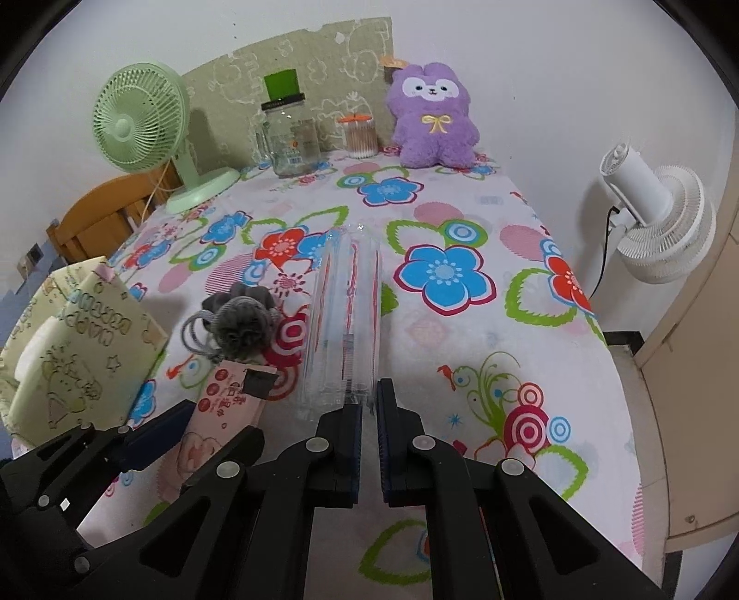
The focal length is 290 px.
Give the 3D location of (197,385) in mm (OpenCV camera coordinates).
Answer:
(-123, 50, 176)

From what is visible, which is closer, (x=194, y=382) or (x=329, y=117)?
(x=194, y=382)

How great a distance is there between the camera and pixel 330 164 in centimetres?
44.5

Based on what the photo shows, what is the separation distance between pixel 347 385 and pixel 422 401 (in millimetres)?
65

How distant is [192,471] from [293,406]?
74 mm

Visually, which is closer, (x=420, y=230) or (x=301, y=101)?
(x=420, y=230)

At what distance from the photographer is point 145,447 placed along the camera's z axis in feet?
0.304

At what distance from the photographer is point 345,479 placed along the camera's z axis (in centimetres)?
6.9

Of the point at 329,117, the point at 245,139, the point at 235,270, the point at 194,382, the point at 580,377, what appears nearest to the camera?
the point at 580,377

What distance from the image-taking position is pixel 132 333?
0.167 metres

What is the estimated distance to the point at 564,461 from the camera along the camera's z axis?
11.4 centimetres

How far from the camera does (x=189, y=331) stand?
0.213m

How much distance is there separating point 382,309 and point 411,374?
0.056 meters

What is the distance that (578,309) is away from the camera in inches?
7.10

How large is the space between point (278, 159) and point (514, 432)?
0.473 meters

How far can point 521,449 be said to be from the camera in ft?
0.410

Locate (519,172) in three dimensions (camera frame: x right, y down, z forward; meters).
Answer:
(0.328, -0.309, 0.492)

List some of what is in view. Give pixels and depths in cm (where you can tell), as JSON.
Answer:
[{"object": "white fan", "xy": [656, 222]}, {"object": "flowered tablecloth", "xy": [462, 342], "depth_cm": 17.7}, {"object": "clear plastic sleeve", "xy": [346, 319]}]
